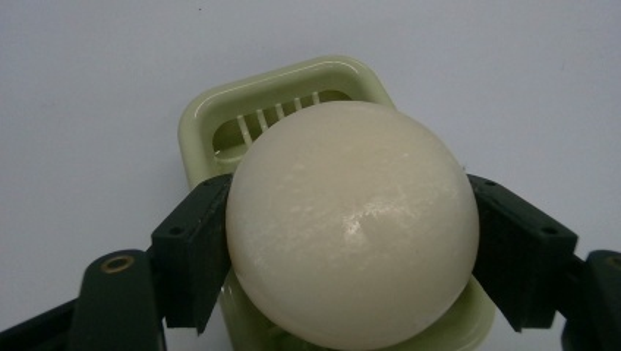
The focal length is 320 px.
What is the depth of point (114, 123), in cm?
16.0
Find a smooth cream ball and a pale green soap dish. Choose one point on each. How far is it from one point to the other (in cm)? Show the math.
Smooth cream ball: at (352, 217), depth: about 6.9 cm
Pale green soap dish: at (238, 108), depth: about 13.4 cm
Gap across the image: about 5.4 cm
Depth gap = 13.4 - 6.9 = 6.5 cm
Straight-line distance = sqrt(gap across the image^2 + depth gap^2) = sqrt(5.4^2 + 6.5^2) = 8.5 cm
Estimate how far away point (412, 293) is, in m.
0.067
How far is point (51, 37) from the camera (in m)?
0.181
